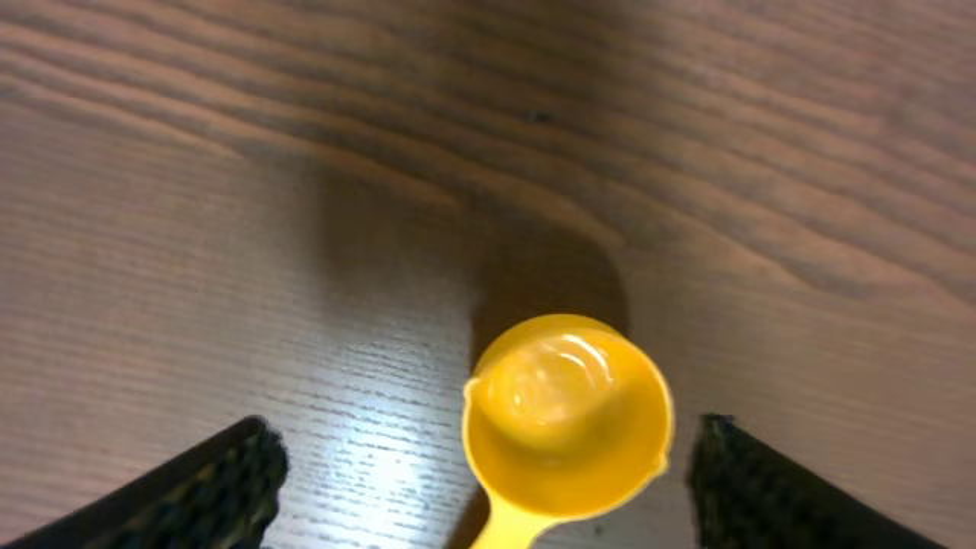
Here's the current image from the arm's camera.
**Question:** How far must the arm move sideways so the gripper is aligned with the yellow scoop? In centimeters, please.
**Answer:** right by 3

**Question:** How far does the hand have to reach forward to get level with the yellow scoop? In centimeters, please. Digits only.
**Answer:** 7

